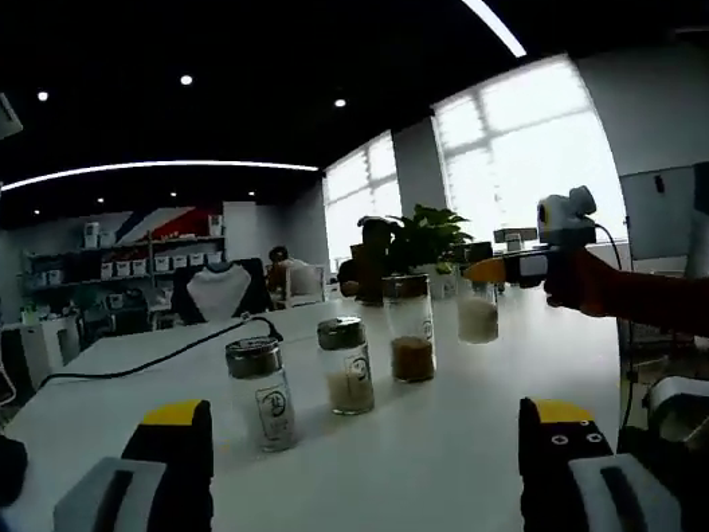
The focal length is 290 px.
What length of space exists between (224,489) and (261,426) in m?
0.061

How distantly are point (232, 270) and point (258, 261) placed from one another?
13.0 centimetres

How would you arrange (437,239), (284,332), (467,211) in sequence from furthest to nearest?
(467,211), (437,239), (284,332)

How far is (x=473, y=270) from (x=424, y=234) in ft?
2.444

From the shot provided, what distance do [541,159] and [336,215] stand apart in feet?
10.209

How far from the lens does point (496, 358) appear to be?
1.058ft

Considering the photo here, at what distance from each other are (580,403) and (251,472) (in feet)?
0.878

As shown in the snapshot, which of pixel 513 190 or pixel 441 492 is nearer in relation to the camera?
pixel 441 492

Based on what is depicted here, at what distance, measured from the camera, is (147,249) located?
12.985ft

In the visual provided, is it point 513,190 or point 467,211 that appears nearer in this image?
point 513,190

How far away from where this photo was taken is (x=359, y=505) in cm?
11.7

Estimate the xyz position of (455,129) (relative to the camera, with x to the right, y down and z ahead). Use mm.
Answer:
(1053, -1460, 2614)

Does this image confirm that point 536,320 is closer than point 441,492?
No

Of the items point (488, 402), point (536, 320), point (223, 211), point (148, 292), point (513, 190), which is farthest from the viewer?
point (223, 211)

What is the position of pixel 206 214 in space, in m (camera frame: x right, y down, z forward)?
(-2.791, -0.993, 4.738)

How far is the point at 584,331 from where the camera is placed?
1.088 feet

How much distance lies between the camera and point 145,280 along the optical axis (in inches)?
150.45

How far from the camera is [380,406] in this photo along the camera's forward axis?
0.817ft

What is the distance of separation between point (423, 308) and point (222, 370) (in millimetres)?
335

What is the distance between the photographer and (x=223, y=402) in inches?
10.97

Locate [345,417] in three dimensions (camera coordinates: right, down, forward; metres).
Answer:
(-0.009, 0.139, 0.234)

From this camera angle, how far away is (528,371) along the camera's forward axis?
25.6 centimetres

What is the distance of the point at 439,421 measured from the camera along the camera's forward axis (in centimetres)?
20.2
